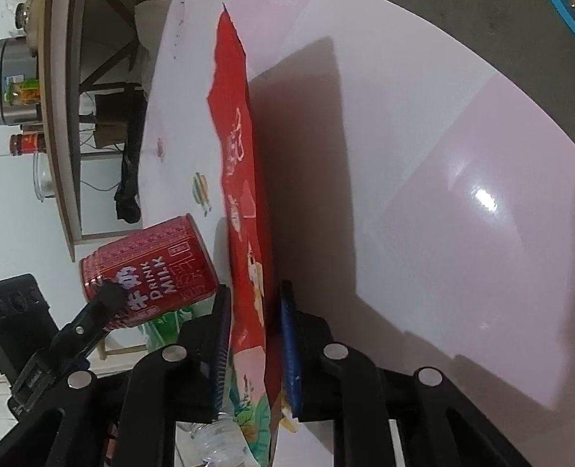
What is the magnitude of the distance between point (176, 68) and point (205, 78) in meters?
0.12

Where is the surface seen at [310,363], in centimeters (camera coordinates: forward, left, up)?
(8.1, -0.7, -3.5)

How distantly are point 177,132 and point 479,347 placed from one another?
366mm

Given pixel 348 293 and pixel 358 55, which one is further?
pixel 348 293

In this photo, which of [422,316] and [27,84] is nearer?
[422,316]

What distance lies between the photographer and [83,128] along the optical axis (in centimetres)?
139.8

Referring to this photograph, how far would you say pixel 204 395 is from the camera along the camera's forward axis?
0.07 meters

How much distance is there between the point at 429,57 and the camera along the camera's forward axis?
0.09 meters

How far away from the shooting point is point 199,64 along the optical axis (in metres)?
0.26

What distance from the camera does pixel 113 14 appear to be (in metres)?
1.12

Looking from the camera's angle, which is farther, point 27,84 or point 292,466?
point 27,84

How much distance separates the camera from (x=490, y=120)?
73 mm

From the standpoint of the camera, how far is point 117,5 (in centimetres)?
106.4

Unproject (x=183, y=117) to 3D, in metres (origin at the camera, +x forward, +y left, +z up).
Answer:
(0.323, 0.116, 0.131)

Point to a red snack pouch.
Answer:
[241, 167]

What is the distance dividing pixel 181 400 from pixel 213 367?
0.047 ft

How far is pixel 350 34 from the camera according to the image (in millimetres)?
112

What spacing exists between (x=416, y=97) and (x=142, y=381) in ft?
0.39
